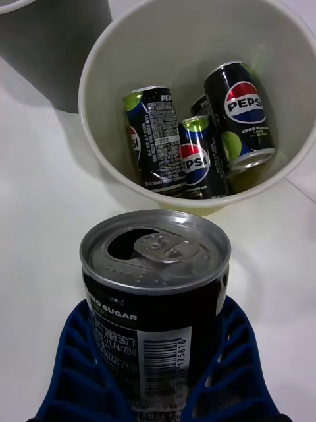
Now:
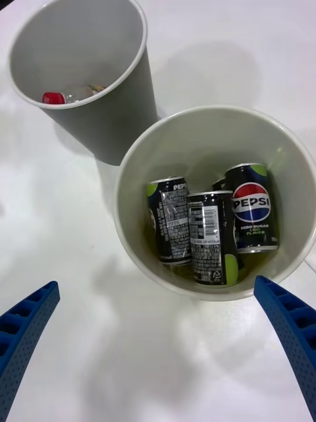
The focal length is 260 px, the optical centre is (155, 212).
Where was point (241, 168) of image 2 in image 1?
[222, 69]
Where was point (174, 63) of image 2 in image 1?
out of view
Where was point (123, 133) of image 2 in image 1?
[81, 62]
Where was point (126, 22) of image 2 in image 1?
out of view
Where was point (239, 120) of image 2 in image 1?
[218, 5]
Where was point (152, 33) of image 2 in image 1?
out of view
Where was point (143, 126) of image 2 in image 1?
hidden
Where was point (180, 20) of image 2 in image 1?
out of view
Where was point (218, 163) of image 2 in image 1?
[194, 80]
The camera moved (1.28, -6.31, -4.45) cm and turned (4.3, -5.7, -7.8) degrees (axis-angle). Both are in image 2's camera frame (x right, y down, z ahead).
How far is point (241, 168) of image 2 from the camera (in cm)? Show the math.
Match in image 1: (222, 69)
Lens distortion: small
Corrected for the turn = (222, 69) rotated by (-4.3, 5.7, 7.8) degrees = (265, 101)
Disparity in y = 101 - 168 = -67 px
Pixels from centre = 101 - 212 = -111 px
Depth = (focal length * move down - pixels from centre * move ahead) / disparity = (260 * (-6.31) - (-111) * (-4.45)) / (-67) = (-1640.6 - 493.95) / (-67) = -2134.55 / (-67) = 31.9 cm
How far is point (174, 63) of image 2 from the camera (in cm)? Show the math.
Match in image 1: out of view, so can't triangulate
Depth ≈ 58.5 cm
